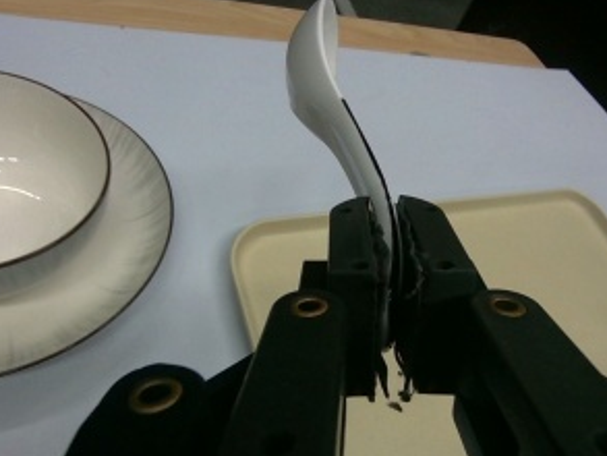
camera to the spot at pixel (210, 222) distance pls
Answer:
I'd say 30.4 cm.
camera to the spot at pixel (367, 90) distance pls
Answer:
I'd say 44.4 cm.
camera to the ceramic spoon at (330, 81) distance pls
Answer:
I'd say 11.1 cm.
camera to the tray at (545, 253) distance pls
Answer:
I'd say 37.9 cm.
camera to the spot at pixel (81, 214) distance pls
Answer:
I'd say 25.4 cm.
